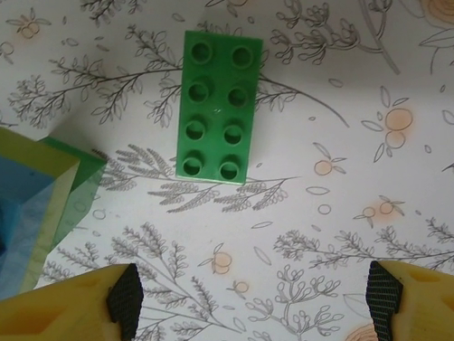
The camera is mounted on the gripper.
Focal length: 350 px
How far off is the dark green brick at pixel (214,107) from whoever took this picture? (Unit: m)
0.148 m
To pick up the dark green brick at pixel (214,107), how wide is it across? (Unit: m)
0.031 m
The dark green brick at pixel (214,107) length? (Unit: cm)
6.2 cm
